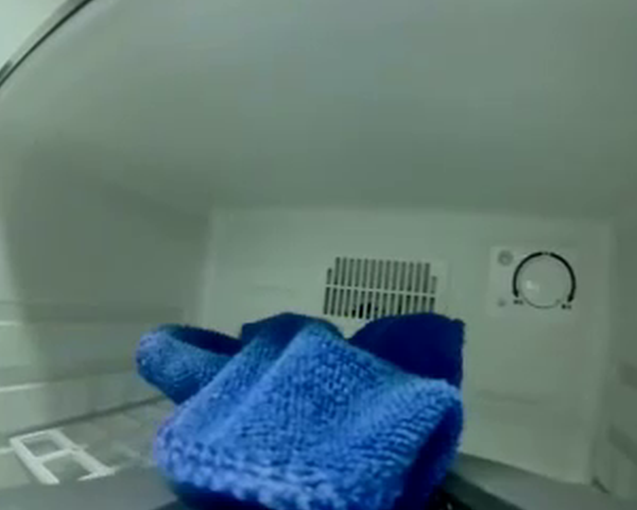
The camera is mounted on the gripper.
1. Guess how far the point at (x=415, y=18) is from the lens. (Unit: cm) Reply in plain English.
In this image, the depth of the point at (x=415, y=18) is roughly 7.5 cm.
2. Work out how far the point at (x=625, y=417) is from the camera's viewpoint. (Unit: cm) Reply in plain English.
The camera sees the point at (x=625, y=417) at a depth of 12.7 cm.
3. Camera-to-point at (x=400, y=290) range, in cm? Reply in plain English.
The point at (x=400, y=290) lies at roughly 23.6 cm from the camera.
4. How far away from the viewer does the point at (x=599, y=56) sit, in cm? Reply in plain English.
The point at (x=599, y=56) has a depth from the camera of 6.5 cm.
